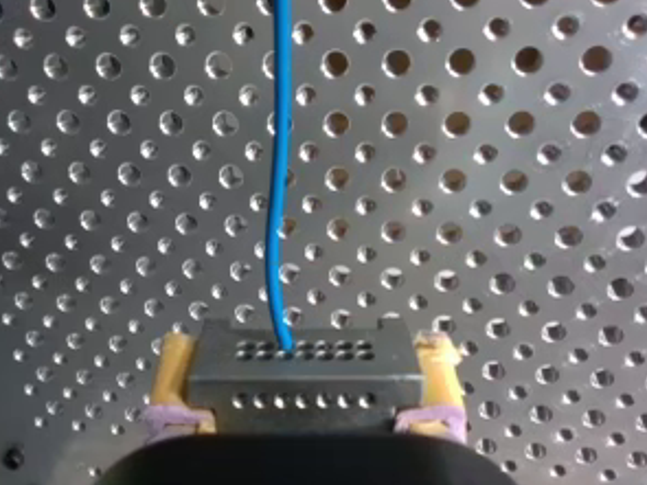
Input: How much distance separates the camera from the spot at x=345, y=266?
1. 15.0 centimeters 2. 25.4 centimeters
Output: 2
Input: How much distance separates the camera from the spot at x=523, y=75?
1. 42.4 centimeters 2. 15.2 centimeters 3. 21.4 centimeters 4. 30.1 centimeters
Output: 3
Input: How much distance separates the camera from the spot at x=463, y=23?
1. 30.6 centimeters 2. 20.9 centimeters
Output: 2
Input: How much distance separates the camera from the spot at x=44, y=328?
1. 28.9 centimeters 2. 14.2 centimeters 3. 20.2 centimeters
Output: 1
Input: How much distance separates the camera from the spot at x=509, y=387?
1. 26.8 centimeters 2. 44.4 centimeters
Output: 1
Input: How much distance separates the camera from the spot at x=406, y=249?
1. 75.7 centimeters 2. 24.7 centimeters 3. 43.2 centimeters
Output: 2
